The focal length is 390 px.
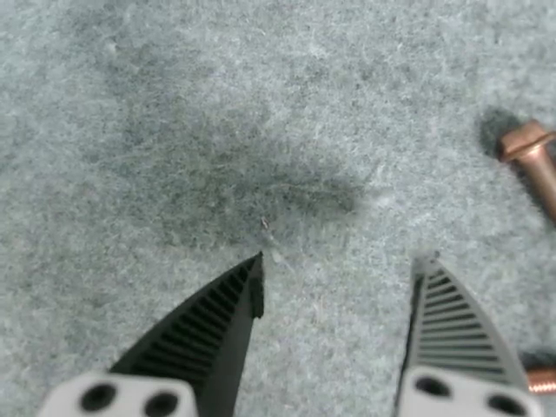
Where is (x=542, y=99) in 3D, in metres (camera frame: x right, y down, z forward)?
(0.108, -0.044, 0.160)

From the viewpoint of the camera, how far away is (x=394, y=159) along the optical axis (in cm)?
16.3

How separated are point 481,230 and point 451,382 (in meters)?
0.101

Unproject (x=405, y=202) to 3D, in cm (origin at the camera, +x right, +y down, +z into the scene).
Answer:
(5.2, -0.2, 16.0)

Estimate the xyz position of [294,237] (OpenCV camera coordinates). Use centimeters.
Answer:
(0.7, 1.2, 16.3)

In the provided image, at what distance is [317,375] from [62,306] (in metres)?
0.112

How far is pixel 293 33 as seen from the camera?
0.172 meters

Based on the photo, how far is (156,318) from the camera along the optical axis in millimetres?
164

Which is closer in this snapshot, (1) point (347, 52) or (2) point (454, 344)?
(2) point (454, 344)

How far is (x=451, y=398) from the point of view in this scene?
7.0 cm

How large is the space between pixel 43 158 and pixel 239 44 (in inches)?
3.98

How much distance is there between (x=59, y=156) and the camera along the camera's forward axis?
176mm

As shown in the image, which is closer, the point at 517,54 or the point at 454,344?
the point at 454,344

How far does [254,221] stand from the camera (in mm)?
165

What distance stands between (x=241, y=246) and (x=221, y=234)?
0.034ft

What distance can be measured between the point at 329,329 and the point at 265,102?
99mm

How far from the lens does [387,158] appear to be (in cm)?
16.3

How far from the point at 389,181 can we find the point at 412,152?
0.60 inches

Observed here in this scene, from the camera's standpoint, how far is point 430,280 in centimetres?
10.8

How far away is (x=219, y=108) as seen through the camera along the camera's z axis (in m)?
0.172
